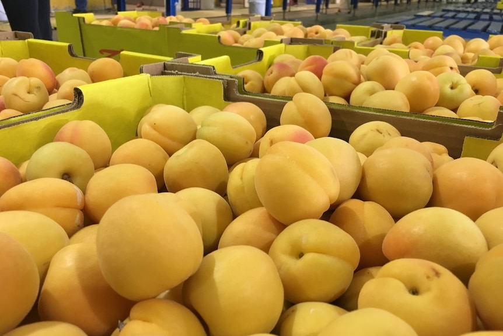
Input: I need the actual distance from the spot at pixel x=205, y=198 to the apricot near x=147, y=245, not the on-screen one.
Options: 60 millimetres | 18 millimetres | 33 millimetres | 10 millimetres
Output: 60 millimetres
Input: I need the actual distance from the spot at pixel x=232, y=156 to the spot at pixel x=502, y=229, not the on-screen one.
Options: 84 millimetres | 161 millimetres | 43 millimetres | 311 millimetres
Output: 161 millimetres
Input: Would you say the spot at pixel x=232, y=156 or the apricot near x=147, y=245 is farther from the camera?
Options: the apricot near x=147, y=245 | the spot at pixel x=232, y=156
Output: the spot at pixel x=232, y=156
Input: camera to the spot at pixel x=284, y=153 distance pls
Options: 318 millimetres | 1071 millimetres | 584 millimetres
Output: 318 millimetres
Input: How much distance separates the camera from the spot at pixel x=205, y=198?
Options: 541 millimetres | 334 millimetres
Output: 334 millimetres
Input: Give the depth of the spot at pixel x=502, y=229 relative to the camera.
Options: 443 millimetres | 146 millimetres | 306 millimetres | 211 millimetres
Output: 306 millimetres
